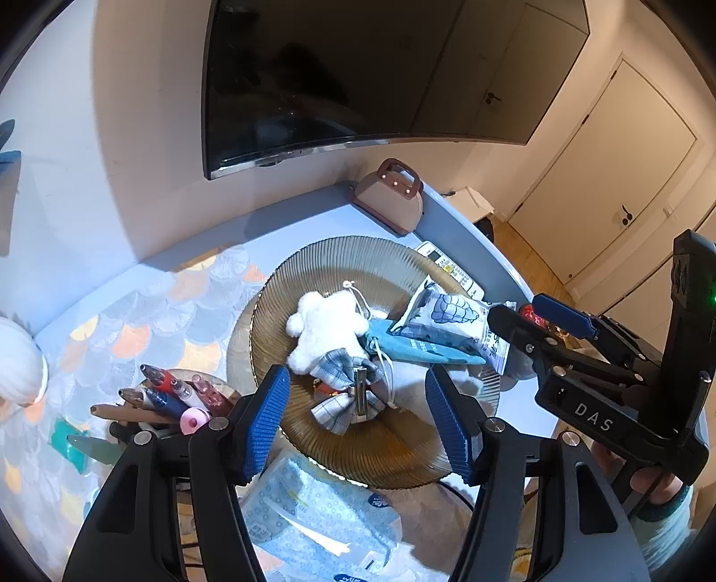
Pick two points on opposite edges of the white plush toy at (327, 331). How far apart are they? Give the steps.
Real span ≈ 8.1 cm
Edge pixels: (287, 333), (367, 330)
Span in the image = √((367 − 287)² + (333 − 330)²) = 80 px
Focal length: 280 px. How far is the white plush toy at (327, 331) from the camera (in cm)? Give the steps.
Depth = focal length × real span / span in the image = 280 × 8.1 / 80 = 28.4 cm
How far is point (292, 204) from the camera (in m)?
0.420
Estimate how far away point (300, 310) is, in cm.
28.0
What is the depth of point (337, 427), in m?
0.239
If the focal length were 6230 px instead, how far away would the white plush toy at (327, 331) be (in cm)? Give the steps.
Depth = focal length × real span / span in the image = 6230 × 8.1 / 80 = 630.8 cm
